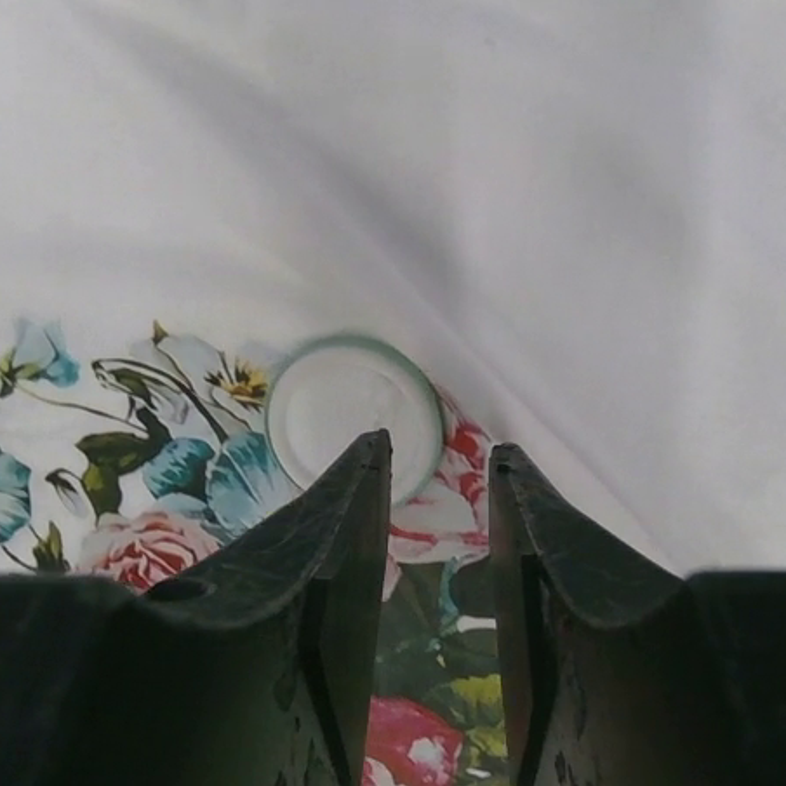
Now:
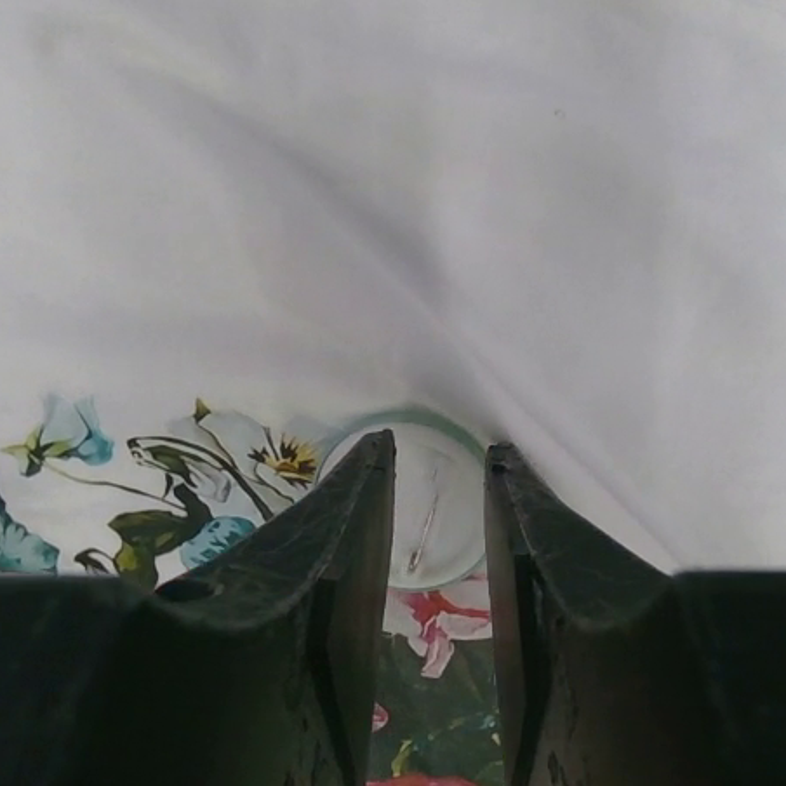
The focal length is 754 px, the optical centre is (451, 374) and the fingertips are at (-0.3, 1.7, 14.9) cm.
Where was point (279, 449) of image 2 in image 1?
[233, 373]
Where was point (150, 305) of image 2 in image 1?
[112, 232]
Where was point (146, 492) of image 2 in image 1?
[111, 415]
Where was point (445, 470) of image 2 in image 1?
[389, 394]
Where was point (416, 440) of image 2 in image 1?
[362, 366]
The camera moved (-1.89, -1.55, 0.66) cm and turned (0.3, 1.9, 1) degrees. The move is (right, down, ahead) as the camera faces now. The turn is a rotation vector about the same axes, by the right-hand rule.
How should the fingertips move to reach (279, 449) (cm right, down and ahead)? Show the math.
Match in image 1: (233, 373)
Lens distortion: small
Corrected for the turn = (233, 373) rotated by (-0.3, -1.9, -1) degrees = (206, 381)
Disparity in x = 206 − 279 = -73 px
Pixels from centre = 206 − 451 = -245 px
Depth = (focal length × move right − pixels from centre × move ahead) / disparity = (754 × (-1.89) − (-245) × 0.66) / (-73) = (-1425.06 − (-161.7)) / (-73) = -1263.36 / (-73) = 17.3 cm
Right of the camera = (x − centre x) × depth / focal length = (279 − 451) × 17.3 / 754 = -3.9 cm
Down from the camera = (y − centre y) × depth / focal length = (449 − 374) × 17.3 / 754 = 1.7 cm
From the fingertips = (right, down, depth) − fingertips = (-3.9, 1.7, 17.3) − (-0.3, 1.7, 14.9) = (-3.6, 0.0, 2.4) cm
Would the fingertips close on that exact spot? no
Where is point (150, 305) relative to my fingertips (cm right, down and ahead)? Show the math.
Match in image 1: (112, 232)
Lens distortion: small
Corrected for the turn = (112, 232) rotated by (-0.3, -1.9, -1) degrees = (79, 240)
Disparity in x = 79 − 150 = -71 px
Pixels from centre = 79 − 451 = -372 px
Depth = (focal length × move right − pixels from centre × move ahead) / disparity = (754 × (-1.89) − (-372) × 0.66) / (-71) = (-1425.06 − (-245.52)) / (-71) = -1179.54 / (-71) = 16.6 cm
Right of the camera = (x − centre x) × depth / focal length = (150 − 451) × 16.6 / 754 = -6.6 cm
Down from the camera = (y − centre y) × depth / focal length = (305 − 374) × 16.6 / 754 = -1.5 cm
From the fingertips = (right, down, depth) − fingertips = (-6.6, -1.5, 16.6) − (-0.3, 1.7, 14.9) = (-6.3, -3.2, 1.7) cm
Would the fingertips close on that exact spot? no
